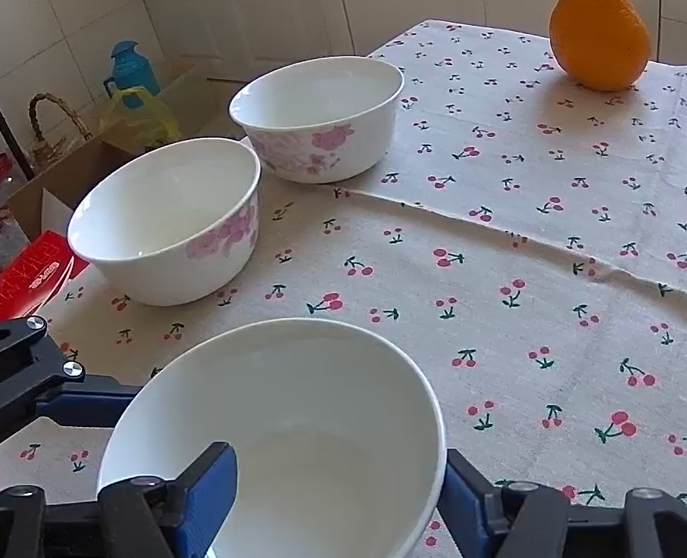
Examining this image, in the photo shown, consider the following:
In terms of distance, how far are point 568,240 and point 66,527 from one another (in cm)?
27.1

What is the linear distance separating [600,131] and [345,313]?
22.9 cm

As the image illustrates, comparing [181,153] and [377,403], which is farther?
[181,153]

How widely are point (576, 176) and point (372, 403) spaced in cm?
23.3

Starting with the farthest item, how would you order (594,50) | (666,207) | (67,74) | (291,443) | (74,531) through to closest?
(67,74)
(594,50)
(666,207)
(291,443)
(74,531)

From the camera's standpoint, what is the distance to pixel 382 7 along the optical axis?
1213 mm

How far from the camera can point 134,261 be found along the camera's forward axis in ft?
0.82

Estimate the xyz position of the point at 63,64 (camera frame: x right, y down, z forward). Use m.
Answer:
(-0.882, -0.701, 1.555)

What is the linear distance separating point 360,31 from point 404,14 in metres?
0.14

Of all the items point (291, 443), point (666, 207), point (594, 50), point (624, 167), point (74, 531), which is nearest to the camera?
point (74, 531)

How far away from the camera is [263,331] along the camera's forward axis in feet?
0.56

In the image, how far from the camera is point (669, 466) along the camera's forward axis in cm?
18.4

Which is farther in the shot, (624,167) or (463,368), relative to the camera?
(624,167)

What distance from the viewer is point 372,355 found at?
16.0cm

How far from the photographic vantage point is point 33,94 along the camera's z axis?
4.959ft

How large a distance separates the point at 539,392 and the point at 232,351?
129 mm

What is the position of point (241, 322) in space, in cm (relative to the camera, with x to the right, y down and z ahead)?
(-5.1, 2.1, 28.1)

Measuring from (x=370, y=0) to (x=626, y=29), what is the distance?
3.270ft

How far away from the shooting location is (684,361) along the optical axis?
0.711 ft

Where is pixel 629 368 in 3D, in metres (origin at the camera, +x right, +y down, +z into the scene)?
(0.124, 0.036, 0.220)

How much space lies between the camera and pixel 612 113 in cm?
37.1

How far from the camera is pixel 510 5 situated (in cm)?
101.9

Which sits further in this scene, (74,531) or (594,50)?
(594,50)
